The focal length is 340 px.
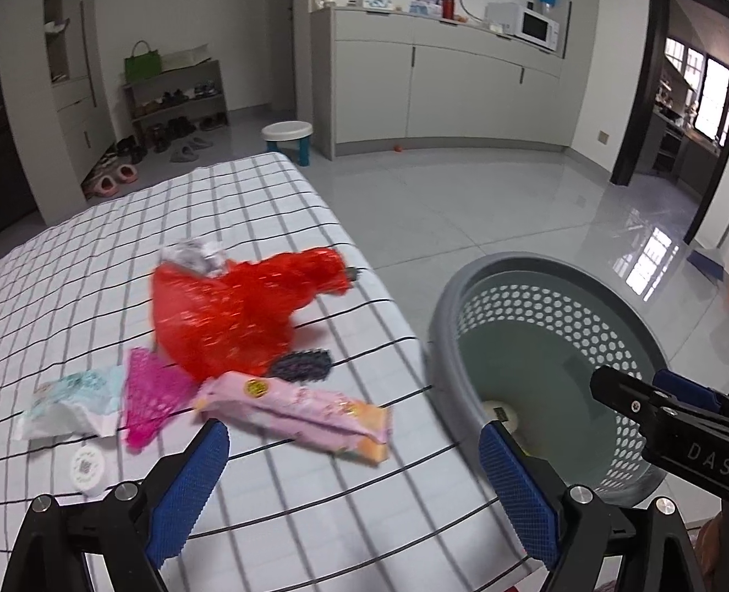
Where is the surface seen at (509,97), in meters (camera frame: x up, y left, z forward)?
(1.314, -0.940, 1.778)

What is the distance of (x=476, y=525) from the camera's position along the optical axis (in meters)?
0.162

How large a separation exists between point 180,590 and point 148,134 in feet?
9.933

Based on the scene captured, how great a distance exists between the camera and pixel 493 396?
44.8cm

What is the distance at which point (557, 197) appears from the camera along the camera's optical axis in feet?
5.230

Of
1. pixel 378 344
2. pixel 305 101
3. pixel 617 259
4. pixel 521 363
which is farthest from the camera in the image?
pixel 305 101

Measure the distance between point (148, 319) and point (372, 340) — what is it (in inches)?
8.46

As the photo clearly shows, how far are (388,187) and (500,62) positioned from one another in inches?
46.97

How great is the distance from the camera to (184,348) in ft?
0.648

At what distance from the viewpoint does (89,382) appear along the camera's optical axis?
0.624ft

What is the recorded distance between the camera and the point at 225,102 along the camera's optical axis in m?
2.270

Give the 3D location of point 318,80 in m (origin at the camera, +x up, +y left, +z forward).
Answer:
(1.149, 0.228, 1.510)

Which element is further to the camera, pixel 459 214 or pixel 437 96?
pixel 437 96

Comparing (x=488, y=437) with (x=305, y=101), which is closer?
(x=488, y=437)

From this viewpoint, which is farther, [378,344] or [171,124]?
[171,124]

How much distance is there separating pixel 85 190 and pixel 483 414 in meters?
2.374

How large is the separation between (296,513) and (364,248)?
0.996m

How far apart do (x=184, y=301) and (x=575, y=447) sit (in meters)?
0.455

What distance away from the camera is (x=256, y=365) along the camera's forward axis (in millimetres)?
228

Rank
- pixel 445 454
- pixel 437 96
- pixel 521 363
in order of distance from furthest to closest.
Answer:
pixel 437 96, pixel 521 363, pixel 445 454

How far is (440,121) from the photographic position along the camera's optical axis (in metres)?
1.755

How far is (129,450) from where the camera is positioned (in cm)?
18.4

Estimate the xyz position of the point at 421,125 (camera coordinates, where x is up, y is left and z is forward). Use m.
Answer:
(0.982, -0.324, 1.738)
